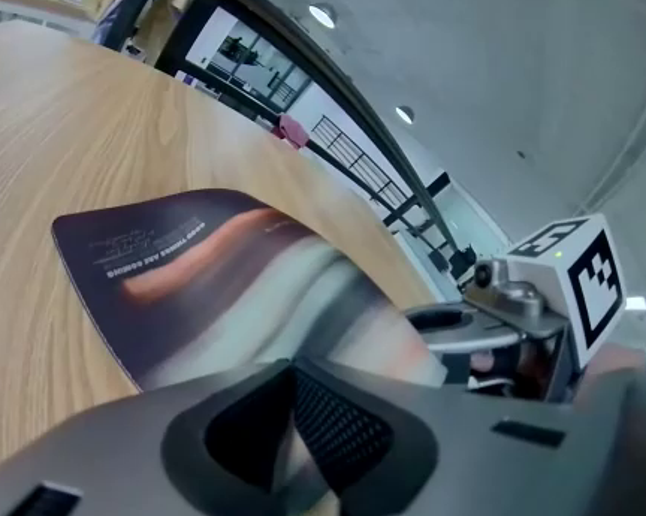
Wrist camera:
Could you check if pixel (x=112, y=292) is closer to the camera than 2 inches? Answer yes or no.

no

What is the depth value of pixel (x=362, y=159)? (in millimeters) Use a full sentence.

The estimated depth of pixel (x=362, y=159) from the camera is 6189 millimeters.

